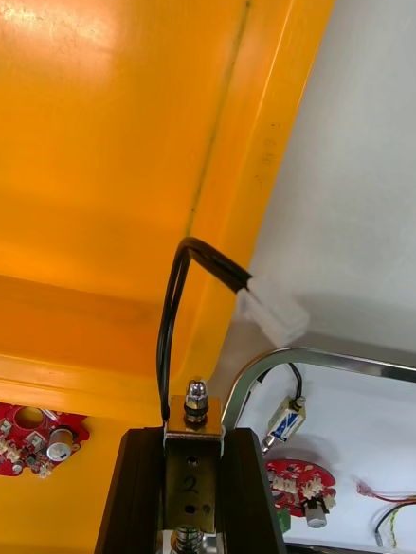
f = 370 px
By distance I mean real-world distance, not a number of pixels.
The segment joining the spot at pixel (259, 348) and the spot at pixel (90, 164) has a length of 16.4 cm.
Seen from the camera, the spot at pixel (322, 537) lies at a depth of 36.3 cm.
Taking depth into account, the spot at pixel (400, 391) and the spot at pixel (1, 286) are 29.2 cm apart.
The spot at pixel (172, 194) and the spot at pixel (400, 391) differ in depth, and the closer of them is the spot at pixel (172, 194).
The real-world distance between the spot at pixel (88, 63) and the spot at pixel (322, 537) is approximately 43.3 cm.
